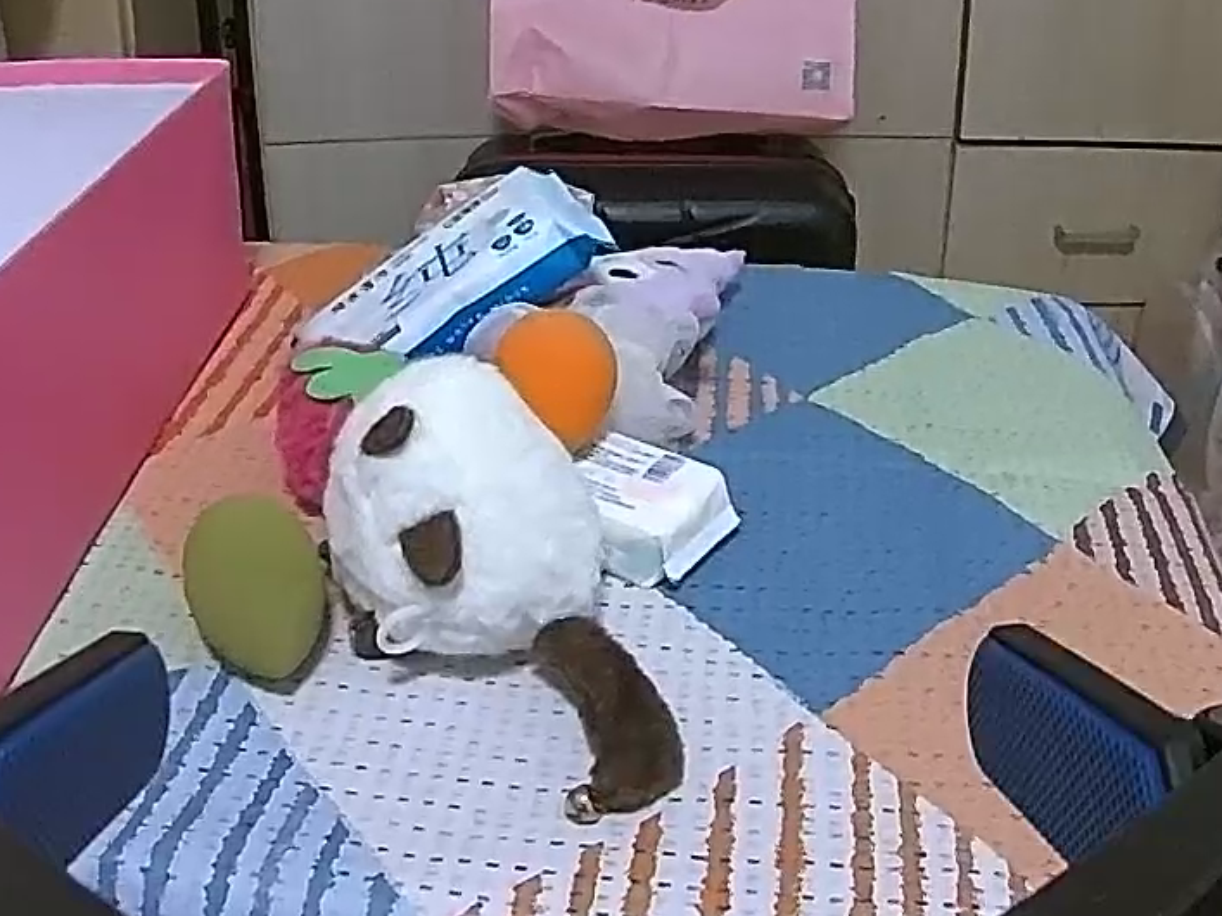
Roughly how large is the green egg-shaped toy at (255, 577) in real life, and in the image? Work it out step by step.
True size ≈ 5.7 cm
Edge pixels: (233, 497), (288, 690)
Size in the image = √((288 − 233)² + (690 − 497)²) = 201 px
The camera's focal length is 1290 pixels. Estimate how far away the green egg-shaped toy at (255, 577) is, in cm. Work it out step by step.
Depth = focal length × true size / size in the image = 1290 × 5.7 / 201 = 36.6 cm
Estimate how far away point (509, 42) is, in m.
1.075
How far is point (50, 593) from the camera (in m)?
0.369
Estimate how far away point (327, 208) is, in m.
1.282
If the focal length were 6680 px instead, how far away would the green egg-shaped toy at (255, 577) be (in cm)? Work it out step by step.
Depth = focal length × true size / size in the image = 6680 × 5.7 / 201 = 189.4 cm
